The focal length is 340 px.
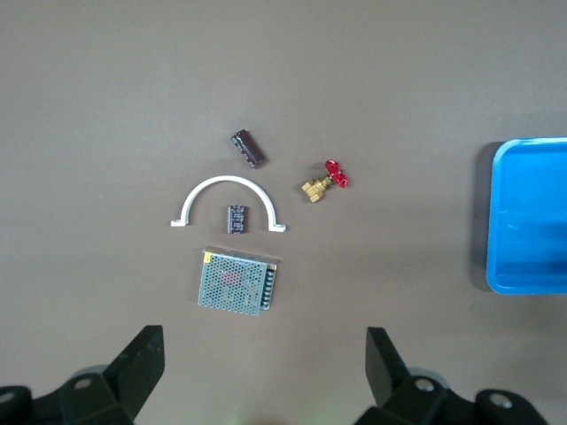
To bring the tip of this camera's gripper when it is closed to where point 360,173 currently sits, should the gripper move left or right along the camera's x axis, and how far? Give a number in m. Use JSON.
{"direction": "right", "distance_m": 0.138}

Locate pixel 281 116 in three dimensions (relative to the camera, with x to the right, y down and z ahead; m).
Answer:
(-0.009, -0.170, 0.584)

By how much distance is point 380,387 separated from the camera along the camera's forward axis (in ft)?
0.415

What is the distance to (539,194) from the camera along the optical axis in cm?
58.4

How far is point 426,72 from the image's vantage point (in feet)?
1.853

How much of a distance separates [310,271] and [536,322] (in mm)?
425

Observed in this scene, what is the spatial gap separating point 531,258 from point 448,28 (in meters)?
0.419

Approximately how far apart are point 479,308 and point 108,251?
69.0cm

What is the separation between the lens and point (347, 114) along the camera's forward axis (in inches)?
22.82

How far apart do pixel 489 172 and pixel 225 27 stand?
509 mm

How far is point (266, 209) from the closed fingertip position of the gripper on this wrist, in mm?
452

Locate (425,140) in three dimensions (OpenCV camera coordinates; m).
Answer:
(0.237, -0.129, 0.581)

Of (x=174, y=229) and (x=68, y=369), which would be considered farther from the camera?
(x=68, y=369)

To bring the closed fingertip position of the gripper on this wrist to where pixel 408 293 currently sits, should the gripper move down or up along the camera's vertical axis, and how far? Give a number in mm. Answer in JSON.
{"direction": "down", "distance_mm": 78}

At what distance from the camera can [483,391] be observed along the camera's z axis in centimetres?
10.3

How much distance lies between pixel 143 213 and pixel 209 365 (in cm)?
31.4

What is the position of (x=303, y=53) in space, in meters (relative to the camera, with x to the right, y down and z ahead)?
(0.028, -0.270, 0.567)

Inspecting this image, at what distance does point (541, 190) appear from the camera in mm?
583

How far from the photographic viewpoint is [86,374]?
0.358ft

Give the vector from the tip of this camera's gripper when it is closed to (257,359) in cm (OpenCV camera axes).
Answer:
(-4.5, 21.0, 48.9)

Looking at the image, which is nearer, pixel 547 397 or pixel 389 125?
pixel 389 125

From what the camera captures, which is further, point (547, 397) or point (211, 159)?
point (547, 397)

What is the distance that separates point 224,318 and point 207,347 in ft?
0.227

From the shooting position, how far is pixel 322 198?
23.73 inches

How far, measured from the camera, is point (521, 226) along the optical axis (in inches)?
23.39
